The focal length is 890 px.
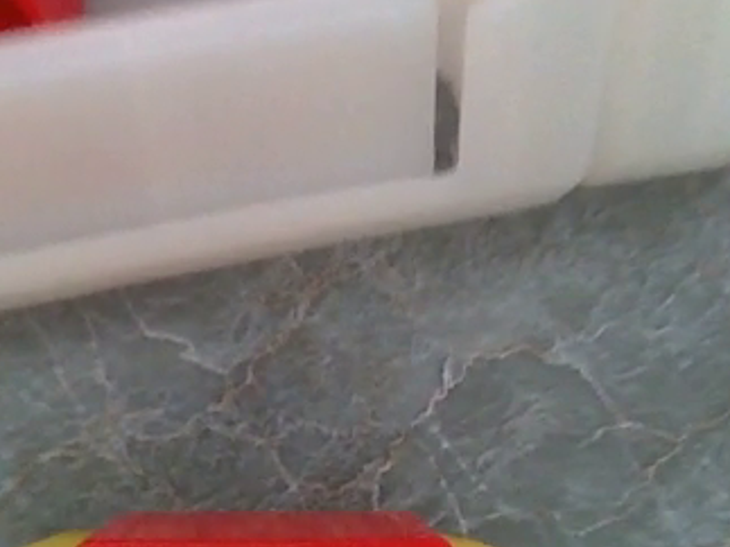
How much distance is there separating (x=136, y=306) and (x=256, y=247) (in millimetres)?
34

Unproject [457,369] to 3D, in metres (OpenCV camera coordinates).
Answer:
(0.012, 0.013, 0.122)

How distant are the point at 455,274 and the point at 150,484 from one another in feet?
0.164

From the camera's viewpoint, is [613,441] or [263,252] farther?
[613,441]

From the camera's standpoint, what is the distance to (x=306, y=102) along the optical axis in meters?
0.083

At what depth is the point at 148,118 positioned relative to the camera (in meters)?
0.080

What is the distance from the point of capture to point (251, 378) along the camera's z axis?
118 mm

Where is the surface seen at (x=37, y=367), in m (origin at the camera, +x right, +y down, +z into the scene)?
(-0.044, 0.013, 0.114)

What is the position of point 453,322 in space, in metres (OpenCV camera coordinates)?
(0.012, 0.007, 0.123)

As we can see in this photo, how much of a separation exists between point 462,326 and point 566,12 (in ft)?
0.173

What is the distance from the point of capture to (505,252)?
12.6cm

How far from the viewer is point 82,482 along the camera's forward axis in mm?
113

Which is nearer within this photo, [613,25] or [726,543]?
[613,25]

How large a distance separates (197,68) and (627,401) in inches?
3.05

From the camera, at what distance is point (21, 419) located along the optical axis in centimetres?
11.3

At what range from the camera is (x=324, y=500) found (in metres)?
0.117

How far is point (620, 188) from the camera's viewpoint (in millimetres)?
130

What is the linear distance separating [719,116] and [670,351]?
0.042 metres

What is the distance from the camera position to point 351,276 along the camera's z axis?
12.2cm

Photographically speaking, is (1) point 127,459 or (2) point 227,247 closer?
(2) point 227,247

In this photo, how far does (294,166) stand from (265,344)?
0.129 feet
